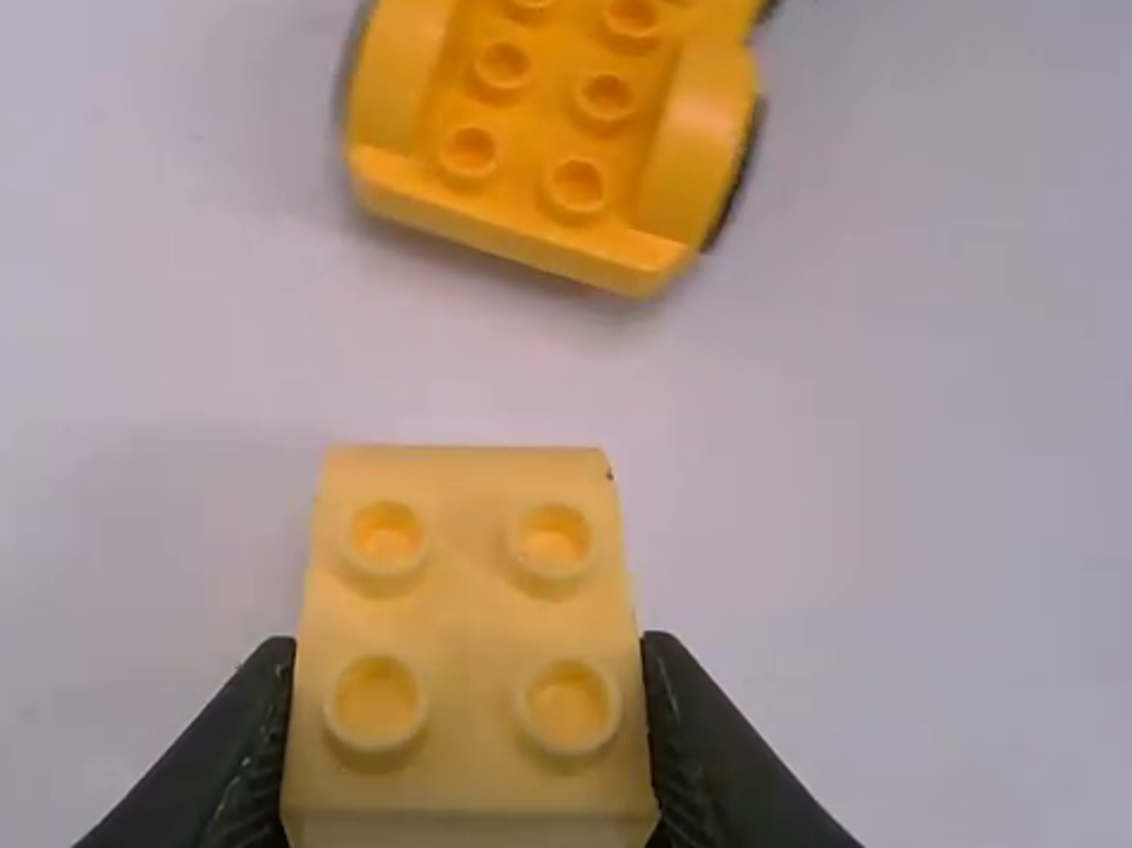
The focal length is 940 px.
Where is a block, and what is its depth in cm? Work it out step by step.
Position in the image: (466, 722)
Opposite edges: (297, 661), (638, 661)
Size in the image = 638 − 297 = 341 px
Real size ≈ 3.1 cm
Depth = focal length × real size ÷ size in the image = 940 × 3.1 ÷ 341 = 8.5 cm
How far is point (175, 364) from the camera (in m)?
0.144
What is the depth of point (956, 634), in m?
0.136
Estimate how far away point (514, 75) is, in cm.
14.1
